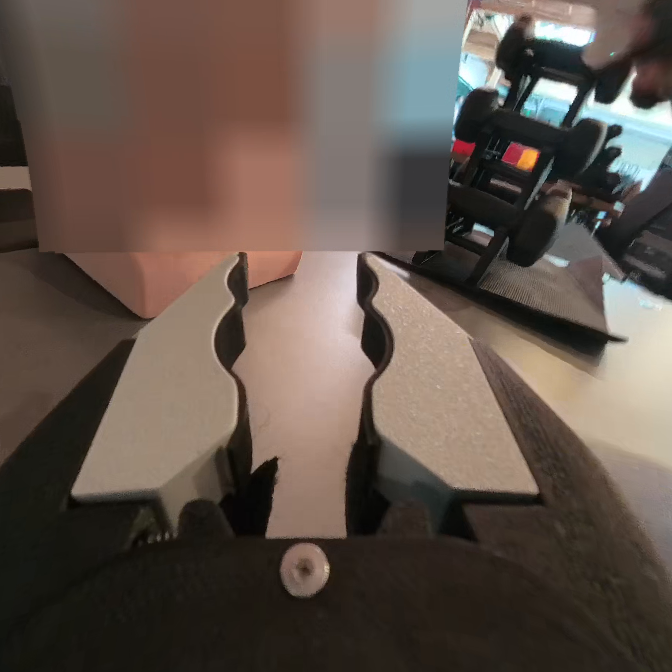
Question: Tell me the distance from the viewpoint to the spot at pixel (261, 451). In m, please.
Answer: The camera is 0.205 m from the spot at pixel (261, 451).

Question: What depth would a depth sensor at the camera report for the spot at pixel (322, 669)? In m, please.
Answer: Roughly 0.046 m from the viewpoint.

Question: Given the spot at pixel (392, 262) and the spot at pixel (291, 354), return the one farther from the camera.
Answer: The spot at pixel (392, 262) lies farther out.

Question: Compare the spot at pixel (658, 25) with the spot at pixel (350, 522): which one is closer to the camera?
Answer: The spot at pixel (350, 522) sits closer.

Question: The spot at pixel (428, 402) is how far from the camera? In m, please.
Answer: It's 0.081 m away.

